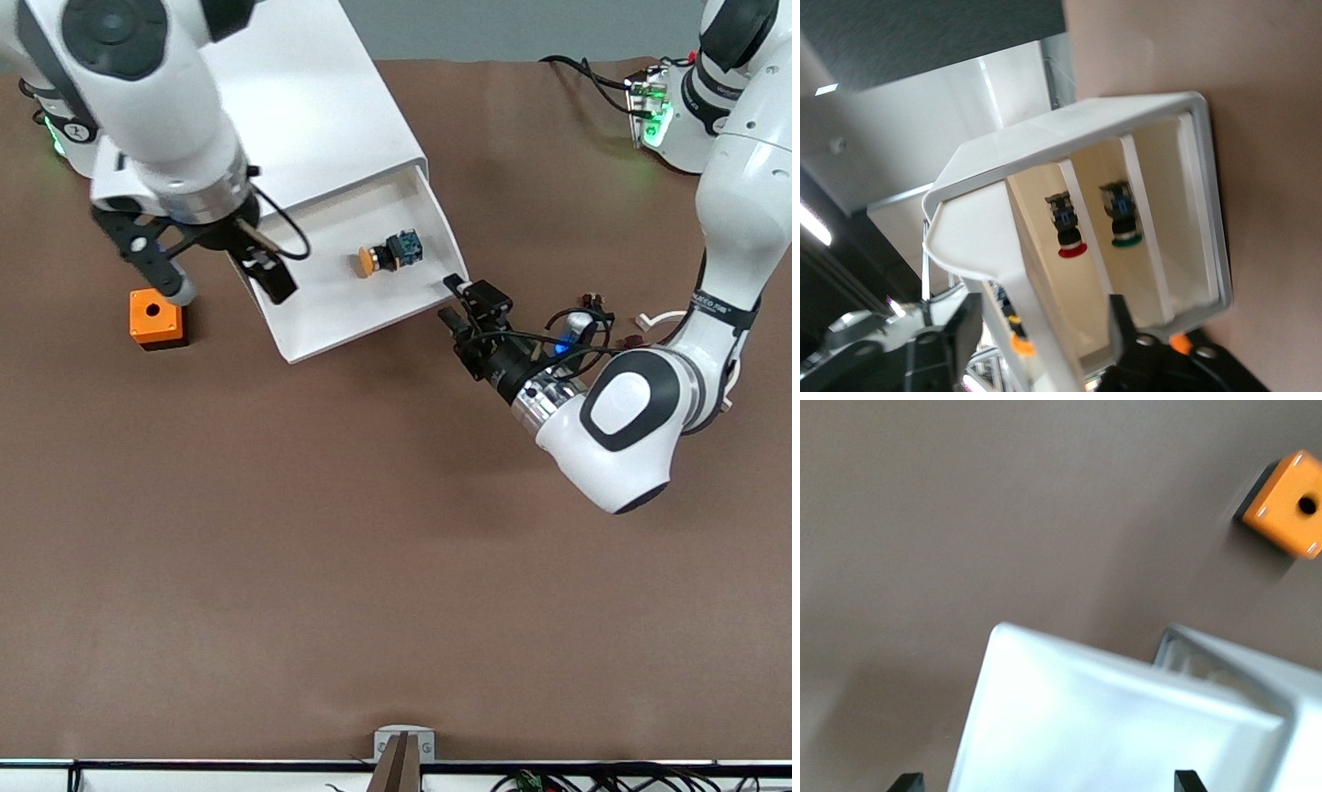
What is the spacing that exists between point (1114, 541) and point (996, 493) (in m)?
0.139

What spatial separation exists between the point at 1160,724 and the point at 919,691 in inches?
12.74

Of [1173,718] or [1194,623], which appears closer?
[1173,718]

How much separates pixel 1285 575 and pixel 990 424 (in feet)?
1.196

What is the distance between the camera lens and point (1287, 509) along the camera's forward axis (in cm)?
40.6

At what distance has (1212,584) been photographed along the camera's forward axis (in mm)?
476

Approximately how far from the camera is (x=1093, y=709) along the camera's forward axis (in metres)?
0.274

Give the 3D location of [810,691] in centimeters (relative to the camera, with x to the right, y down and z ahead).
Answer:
(-29.4, 11.3, 49.8)

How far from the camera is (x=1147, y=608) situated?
0.481 meters

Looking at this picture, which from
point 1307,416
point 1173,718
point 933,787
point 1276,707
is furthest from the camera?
point 933,787

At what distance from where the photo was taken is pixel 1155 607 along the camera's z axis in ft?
1.579

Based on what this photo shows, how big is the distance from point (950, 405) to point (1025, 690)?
0.332m

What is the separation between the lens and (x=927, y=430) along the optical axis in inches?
18.15

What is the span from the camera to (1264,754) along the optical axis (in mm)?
239

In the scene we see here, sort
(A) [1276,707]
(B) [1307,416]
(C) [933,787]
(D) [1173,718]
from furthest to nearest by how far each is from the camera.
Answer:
1. (C) [933,787]
2. (B) [1307,416]
3. (D) [1173,718]
4. (A) [1276,707]

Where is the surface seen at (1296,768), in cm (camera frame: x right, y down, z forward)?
(13.0, 9.5, 22.2)

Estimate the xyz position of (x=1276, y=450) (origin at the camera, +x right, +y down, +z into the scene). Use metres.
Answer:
(0.234, -0.157, 0.458)

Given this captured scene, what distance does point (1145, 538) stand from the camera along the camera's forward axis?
47.2 centimetres

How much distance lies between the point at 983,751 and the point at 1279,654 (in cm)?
37.4

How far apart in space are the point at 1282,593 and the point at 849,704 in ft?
1.712

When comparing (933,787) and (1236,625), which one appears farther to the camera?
(933,787)

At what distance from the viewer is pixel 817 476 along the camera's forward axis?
18.43 inches
